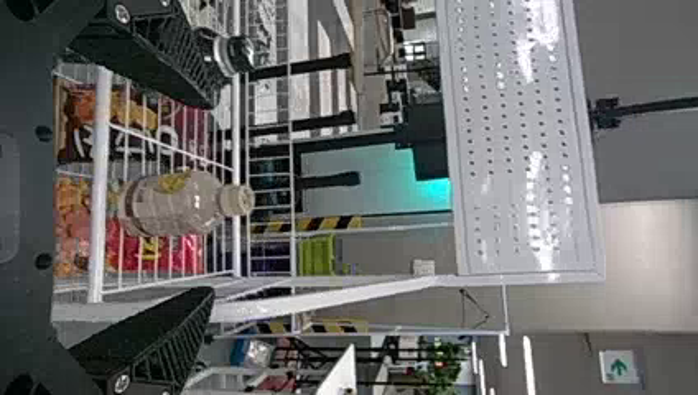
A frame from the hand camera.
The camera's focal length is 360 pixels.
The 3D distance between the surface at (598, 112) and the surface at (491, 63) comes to 1016 mm.
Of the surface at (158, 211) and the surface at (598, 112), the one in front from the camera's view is the surface at (158, 211).
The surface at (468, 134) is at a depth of 520 mm.
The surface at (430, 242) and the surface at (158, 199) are 1897 mm apart.
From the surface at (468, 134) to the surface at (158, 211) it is 409 mm.
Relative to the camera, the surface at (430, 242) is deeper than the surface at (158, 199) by 1769 mm.
